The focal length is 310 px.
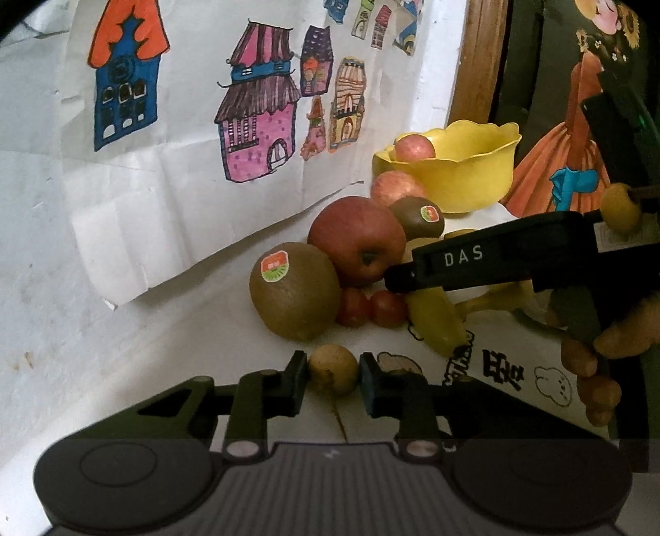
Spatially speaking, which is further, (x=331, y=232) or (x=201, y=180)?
(x=331, y=232)

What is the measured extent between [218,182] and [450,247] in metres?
0.138

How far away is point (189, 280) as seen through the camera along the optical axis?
18.3 centimetres

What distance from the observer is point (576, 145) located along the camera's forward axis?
25.50 inches

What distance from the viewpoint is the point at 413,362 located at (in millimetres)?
190

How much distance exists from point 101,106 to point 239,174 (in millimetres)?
106

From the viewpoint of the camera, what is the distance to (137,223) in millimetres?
127

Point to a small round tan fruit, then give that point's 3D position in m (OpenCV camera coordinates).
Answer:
(333, 370), at (0.000, 0.037, 0.132)

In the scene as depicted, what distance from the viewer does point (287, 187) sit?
234mm

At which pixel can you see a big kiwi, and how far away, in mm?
(295, 290), 173 mm

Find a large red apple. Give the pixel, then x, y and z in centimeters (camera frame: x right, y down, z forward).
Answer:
[357,240], at (1.7, -3.2, 20.7)

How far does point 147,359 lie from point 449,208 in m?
0.386

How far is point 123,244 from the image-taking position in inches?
4.82

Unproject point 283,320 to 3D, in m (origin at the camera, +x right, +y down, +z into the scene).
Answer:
(-0.028, 0.020, 0.176)

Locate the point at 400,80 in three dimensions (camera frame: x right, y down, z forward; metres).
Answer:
(0.106, -0.322, 0.388)

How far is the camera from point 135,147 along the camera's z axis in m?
0.114

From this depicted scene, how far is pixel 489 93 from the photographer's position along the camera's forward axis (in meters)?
0.440

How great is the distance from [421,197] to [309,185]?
0.420ft

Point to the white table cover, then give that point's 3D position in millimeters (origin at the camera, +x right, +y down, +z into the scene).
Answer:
[173, 363], at (-92, 44, 156)

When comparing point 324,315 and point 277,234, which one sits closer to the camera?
point 324,315

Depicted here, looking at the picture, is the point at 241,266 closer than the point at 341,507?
No
